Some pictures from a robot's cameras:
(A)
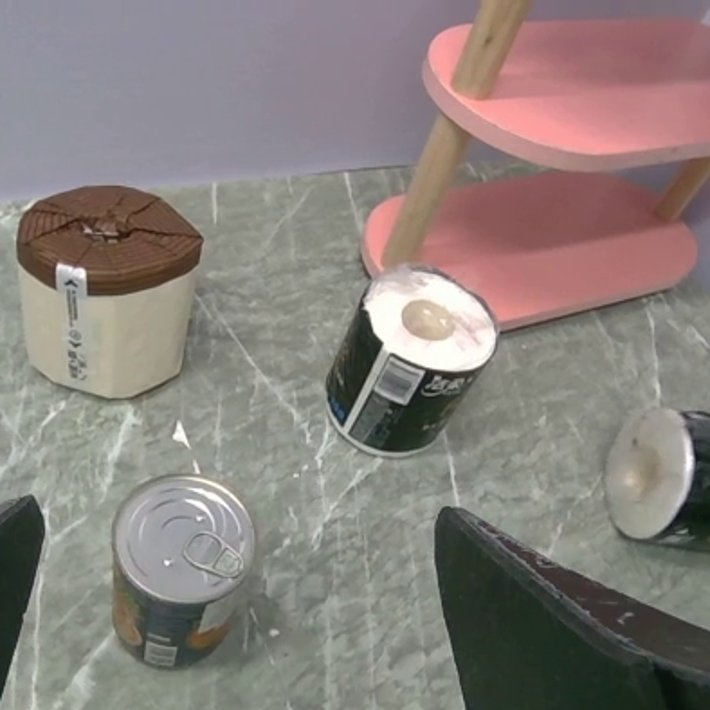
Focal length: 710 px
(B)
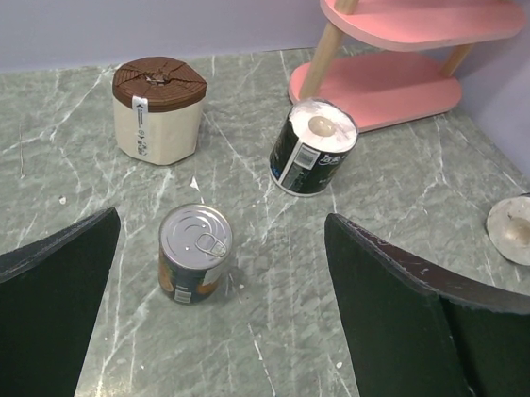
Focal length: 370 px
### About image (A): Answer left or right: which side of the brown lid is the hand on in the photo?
right

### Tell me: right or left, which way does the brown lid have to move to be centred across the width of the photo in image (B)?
right

